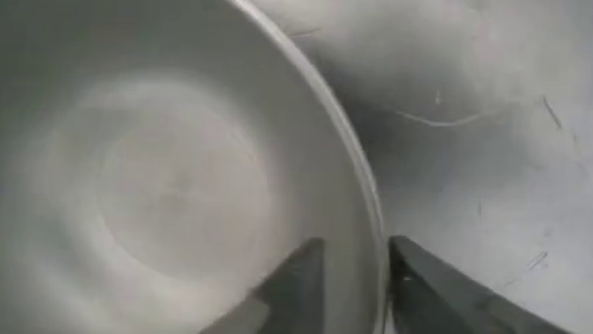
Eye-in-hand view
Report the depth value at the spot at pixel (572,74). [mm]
149 mm.
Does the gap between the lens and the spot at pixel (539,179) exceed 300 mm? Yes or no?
No.
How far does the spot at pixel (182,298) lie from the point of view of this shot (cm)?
16.2 cm.
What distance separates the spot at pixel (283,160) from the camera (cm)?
14.2 cm.
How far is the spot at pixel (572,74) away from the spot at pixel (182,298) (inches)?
6.3 in.
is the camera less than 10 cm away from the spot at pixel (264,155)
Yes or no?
No.
